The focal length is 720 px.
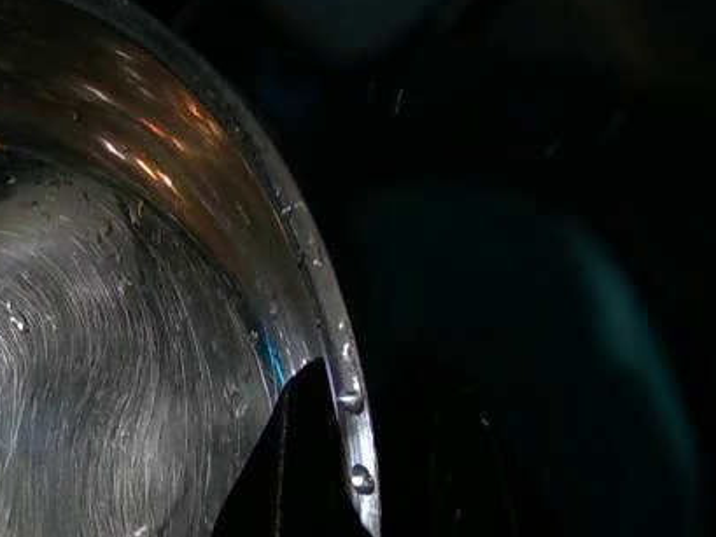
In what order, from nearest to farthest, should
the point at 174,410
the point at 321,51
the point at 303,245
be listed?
the point at 303,245 < the point at 174,410 < the point at 321,51

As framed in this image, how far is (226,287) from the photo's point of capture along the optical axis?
0.409ft

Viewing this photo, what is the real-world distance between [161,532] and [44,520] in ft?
0.087

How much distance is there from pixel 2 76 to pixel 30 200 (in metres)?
0.025

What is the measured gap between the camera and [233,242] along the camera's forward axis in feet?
0.398

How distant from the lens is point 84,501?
0.130 metres

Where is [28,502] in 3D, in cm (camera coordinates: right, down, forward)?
(-6.4, 4.5, 13.4)

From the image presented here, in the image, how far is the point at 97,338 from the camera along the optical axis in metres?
0.136

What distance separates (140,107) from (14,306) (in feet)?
0.177

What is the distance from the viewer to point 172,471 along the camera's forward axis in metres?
0.125

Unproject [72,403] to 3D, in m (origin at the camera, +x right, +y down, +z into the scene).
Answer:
(-0.055, 0.026, 0.135)

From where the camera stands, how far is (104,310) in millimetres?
136

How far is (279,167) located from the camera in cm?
9.1

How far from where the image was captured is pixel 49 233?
0.141m

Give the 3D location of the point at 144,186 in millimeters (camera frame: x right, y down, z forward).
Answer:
(-39, -15, 131)

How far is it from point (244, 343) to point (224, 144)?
0.114 feet

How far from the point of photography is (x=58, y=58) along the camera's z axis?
12.2 cm

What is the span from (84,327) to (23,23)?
2.21 inches

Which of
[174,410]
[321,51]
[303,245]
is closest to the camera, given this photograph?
[303,245]

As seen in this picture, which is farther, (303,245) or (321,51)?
(321,51)

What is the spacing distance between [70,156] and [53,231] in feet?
0.052

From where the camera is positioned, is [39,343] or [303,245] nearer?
[303,245]

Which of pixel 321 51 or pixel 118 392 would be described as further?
pixel 321 51
